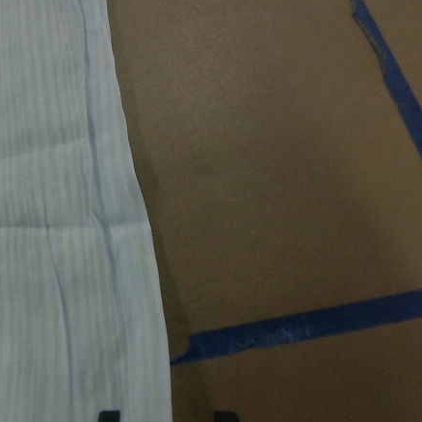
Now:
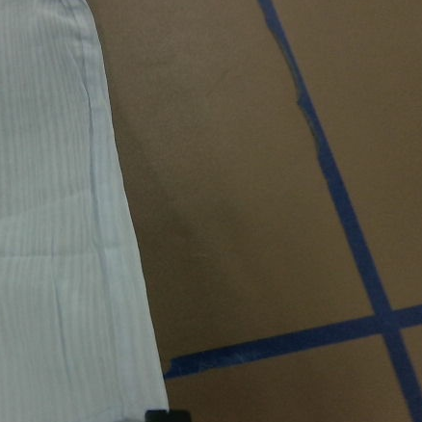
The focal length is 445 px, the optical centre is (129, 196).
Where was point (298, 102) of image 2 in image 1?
[352, 15]
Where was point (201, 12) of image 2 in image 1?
out of view
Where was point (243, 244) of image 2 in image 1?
[287, 186]
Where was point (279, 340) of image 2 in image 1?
[344, 312]
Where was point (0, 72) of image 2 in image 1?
out of view
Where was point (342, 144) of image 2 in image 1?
[414, 61]
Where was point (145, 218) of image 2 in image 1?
[156, 155]
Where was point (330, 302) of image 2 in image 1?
[414, 260]
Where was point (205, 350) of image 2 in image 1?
[238, 325]
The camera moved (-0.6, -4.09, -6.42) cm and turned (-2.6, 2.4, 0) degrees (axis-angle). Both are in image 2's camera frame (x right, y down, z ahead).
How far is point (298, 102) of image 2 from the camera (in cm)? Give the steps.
Same point in image 1: (352, 15)
Lens distortion: small
Without the rotation = (352, 15) rotated by (2.6, -2.4, 0) degrees = (333, -5)
Disparity in y = -5 - 102 = -107 px
Pixels from centre = -5 - 196 = -201 px
Depth = (focal length · move down - pixels from centre · move ahead) / disparity = (445 · (-4.09) - (-201) · (-6.42)) / (-107) = (-1820.05 - 1290.42) / (-107) = -3110.47 / (-107) = 29.1 cm
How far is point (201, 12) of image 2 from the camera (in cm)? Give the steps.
Same point in image 1: out of view, so can't triangulate
Estimated depth ≈ 32.0 cm
